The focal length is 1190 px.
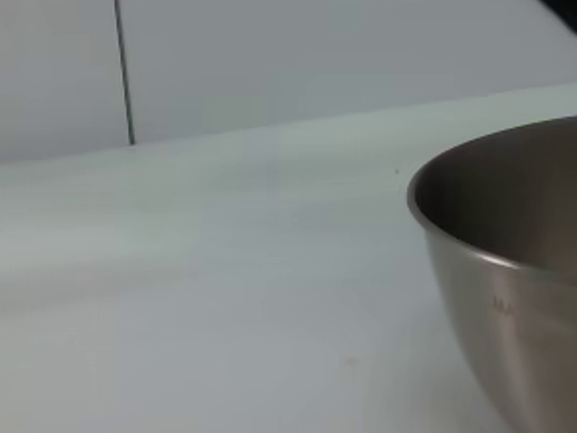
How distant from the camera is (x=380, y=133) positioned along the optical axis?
2.890 ft

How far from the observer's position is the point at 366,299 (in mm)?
561

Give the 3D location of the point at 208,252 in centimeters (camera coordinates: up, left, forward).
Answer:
(-1.9, 4.3, 64.2)

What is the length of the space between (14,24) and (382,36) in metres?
0.277

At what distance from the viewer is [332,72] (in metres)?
0.919

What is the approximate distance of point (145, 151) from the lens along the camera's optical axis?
87.8 centimetres

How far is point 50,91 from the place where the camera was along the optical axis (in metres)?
0.860

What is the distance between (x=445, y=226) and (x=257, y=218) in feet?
0.908

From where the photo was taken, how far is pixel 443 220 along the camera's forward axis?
431 mm

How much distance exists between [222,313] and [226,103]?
36.8 centimetres

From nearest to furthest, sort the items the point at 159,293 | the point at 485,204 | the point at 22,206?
the point at 485,204, the point at 159,293, the point at 22,206

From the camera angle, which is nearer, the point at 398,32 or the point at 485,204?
the point at 485,204

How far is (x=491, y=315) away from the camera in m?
0.358

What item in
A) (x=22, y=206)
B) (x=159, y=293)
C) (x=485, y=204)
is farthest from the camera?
(x=22, y=206)

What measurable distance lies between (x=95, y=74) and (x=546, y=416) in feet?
1.884

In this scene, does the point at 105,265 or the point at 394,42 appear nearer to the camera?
the point at 105,265

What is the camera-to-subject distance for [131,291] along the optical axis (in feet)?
1.946

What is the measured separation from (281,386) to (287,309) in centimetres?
8.1

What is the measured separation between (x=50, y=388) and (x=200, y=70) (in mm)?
436

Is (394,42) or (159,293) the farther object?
(394,42)

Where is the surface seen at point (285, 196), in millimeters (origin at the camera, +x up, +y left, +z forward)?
(12, 2, 738)

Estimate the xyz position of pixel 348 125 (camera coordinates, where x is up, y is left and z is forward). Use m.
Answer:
(0.069, -0.046, 0.909)

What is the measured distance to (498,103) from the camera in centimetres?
94.3
